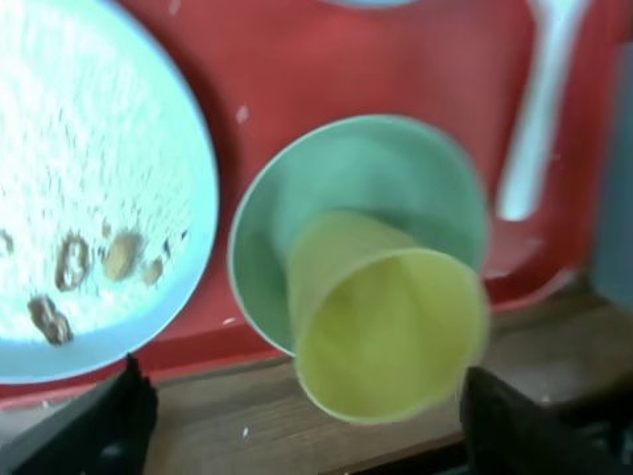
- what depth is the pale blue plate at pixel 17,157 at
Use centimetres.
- 18.2 centimetres
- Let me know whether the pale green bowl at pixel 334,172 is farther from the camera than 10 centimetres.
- Yes
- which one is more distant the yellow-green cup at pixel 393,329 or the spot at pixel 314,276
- The yellow-green cup at pixel 393,329
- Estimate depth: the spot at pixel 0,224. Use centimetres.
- 19.0 centimetres
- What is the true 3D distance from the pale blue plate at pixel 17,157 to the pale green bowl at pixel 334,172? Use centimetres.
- 14.4 centimetres
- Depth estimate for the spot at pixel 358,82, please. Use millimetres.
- 212 millimetres
